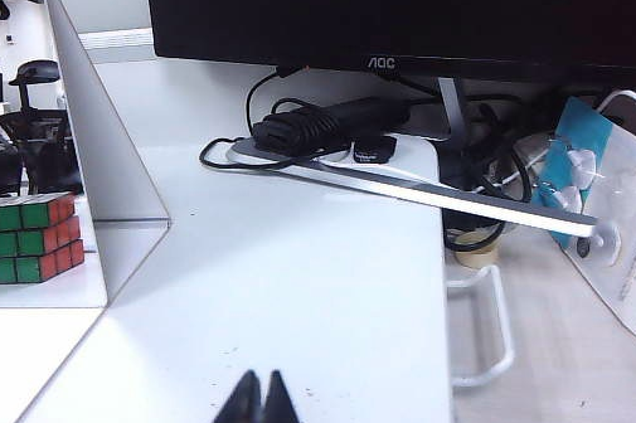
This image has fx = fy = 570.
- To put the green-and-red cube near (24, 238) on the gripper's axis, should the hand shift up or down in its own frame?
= down
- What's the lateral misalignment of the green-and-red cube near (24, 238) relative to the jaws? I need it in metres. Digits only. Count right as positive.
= -0.170
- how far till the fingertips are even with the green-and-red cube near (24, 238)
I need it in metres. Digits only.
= 0.200
